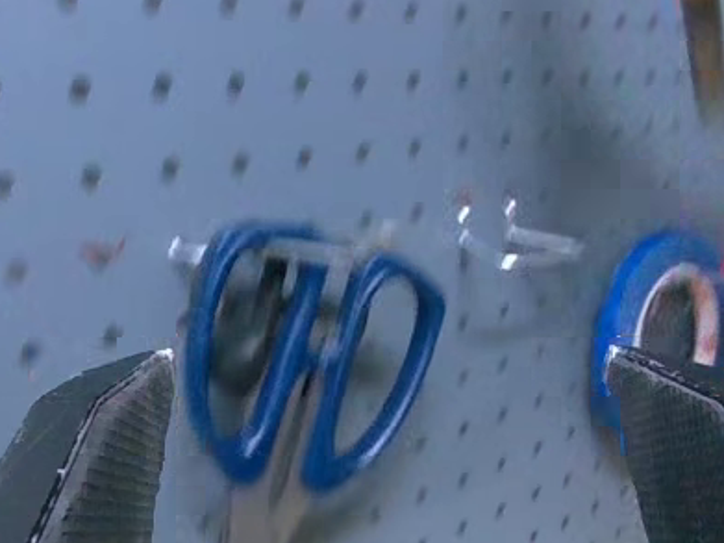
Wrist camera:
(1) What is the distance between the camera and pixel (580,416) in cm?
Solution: About 36.7 centimeters
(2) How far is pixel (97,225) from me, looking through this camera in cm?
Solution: About 21.0 centimeters
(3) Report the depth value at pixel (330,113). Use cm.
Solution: About 25.3 centimeters
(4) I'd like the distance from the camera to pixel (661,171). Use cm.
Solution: About 37.1 centimeters
